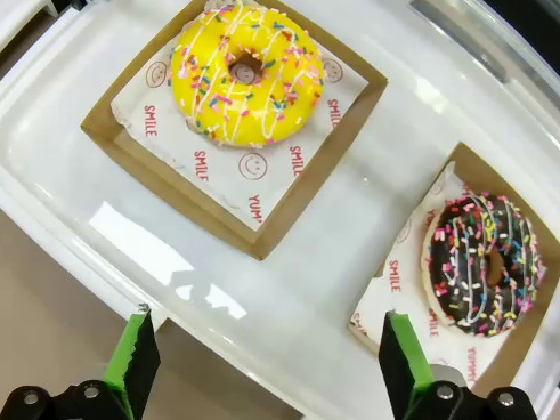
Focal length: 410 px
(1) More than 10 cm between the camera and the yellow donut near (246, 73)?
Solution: yes
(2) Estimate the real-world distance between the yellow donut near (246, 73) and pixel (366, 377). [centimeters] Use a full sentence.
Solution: A straight line from the yellow donut near (246, 73) to pixel (366, 377) would be 20.3 cm long.
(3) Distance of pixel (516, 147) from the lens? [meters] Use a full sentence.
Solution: In this image, the depth of pixel (516, 147) is roughly 0.298 m.
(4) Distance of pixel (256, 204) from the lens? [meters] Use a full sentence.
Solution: From the viewpoint of this photo, pixel (256, 204) is 0.251 m away.
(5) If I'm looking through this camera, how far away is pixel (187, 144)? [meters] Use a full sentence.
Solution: The estimated depth of pixel (187, 144) from the camera is 0.249 m.
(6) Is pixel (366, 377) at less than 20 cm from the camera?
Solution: no
